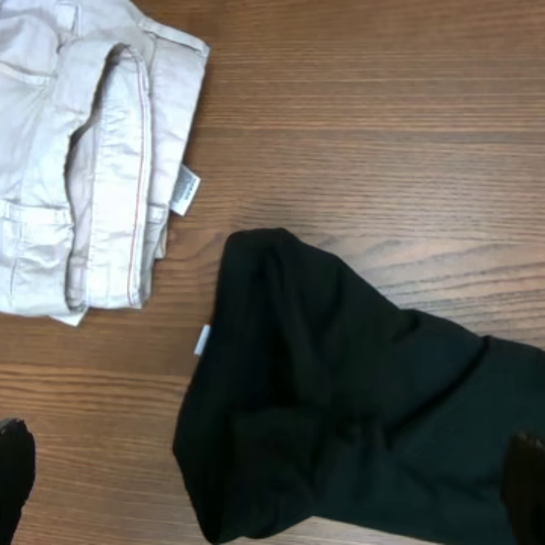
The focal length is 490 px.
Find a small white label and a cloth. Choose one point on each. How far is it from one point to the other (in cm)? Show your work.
Small white label: pixel (186, 183), depth ~ 40.8 cm
Cloth: pixel (358, 406), depth ~ 38.2 cm
Difference in the image plane ~ 22.4 cm
Depth difference = 40.8 - 38.2 = 2.6 cm
Total distance = sqrt(difference in the image plane**2 + depth difference**2) = sqrt(22.4**2 + 2.6**2) = 22.6 cm
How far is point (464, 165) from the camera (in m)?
0.403
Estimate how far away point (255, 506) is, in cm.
36.5
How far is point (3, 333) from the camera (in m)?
0.425
